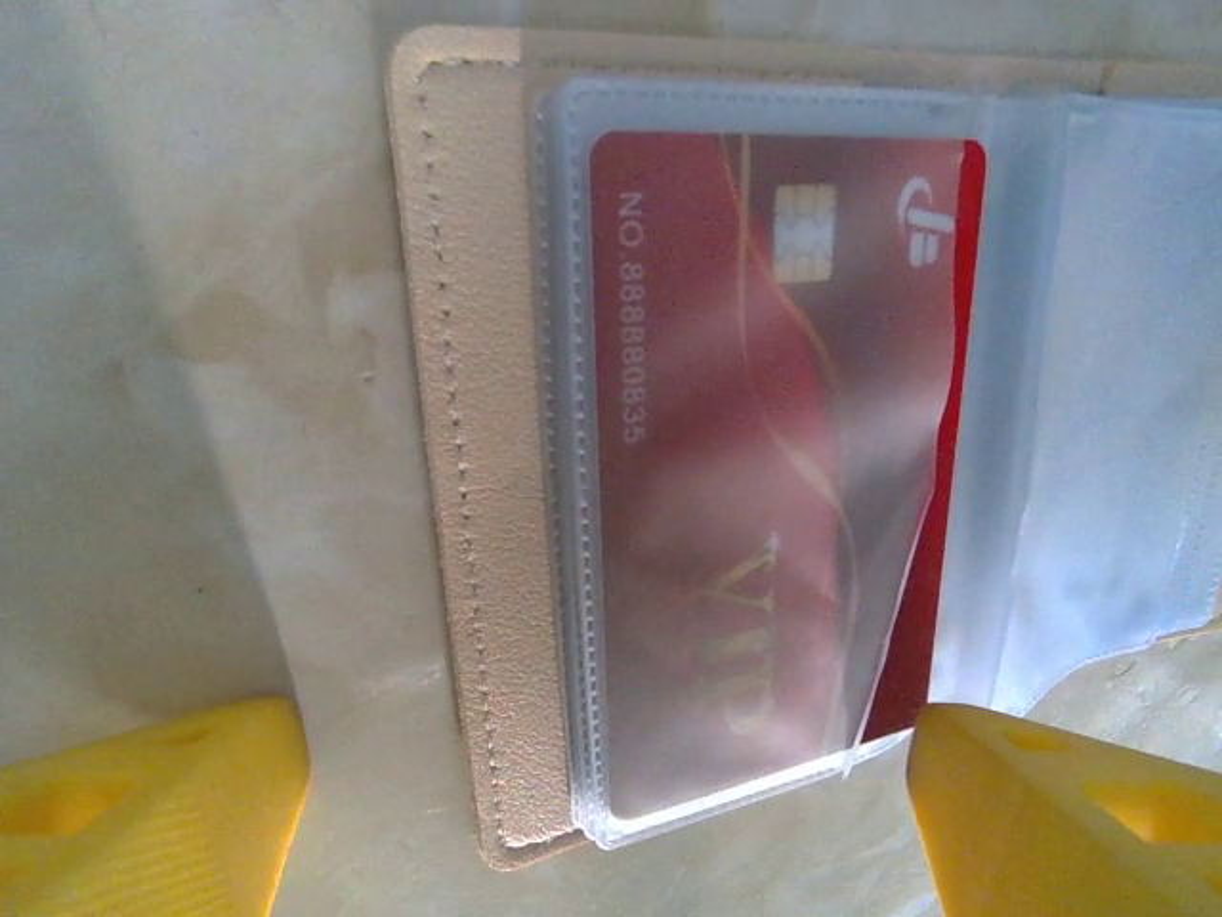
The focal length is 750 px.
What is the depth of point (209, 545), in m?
0.084
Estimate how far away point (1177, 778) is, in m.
0.071
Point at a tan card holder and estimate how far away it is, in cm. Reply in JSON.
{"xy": [464, 86], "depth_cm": 8.1}
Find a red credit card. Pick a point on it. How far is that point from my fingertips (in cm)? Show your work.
Where the fingertips would meet: pixel (604, 739), depth ~ 9.4 cm
Red credit card: pixel (783, 277), depth ~ 8.8 cm
Forward = object depth - fingertip depth = 8.8 - 9.4 = -0.6 cm
Right of the fingertips ~ 2.1 cm
Down from the fingertips ~ -5.6 cm
Total distance = sqrt(forward**2 + right**2 + down**2) = sqrt((-0.6)**2 + 2.1**2 + (-5.6)**2) = 6.0 cm
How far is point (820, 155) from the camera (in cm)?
8.6
